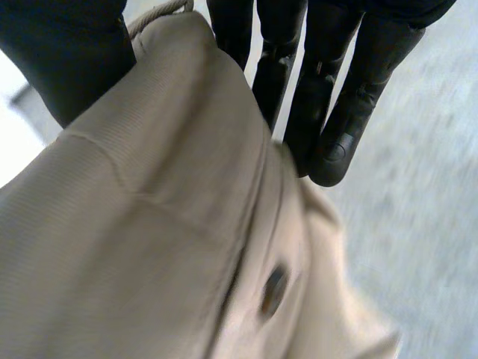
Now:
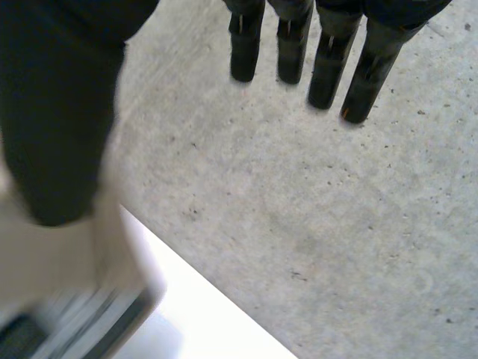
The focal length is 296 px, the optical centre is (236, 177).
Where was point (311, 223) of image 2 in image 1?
out of view
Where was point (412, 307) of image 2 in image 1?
out of view
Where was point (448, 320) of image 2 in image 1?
out of view
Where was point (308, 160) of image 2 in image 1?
[385, 309]
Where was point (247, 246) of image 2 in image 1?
out of view
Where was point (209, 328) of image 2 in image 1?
out of view
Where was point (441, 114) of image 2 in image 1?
out of view
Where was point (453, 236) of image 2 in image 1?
out of view
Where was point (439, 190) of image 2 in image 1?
out of view
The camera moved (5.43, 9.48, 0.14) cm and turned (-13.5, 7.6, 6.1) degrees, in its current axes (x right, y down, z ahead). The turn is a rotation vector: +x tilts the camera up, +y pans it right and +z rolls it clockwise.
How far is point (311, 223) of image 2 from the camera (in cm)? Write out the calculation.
Same point in image 1: out of view, so can't triangulate
Depth by eye ≈ 49.5 cm
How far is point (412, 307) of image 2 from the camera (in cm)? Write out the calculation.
Same point in image 1: out of view, so can't triangulate
Depth by eye ≈ 47.6 cm
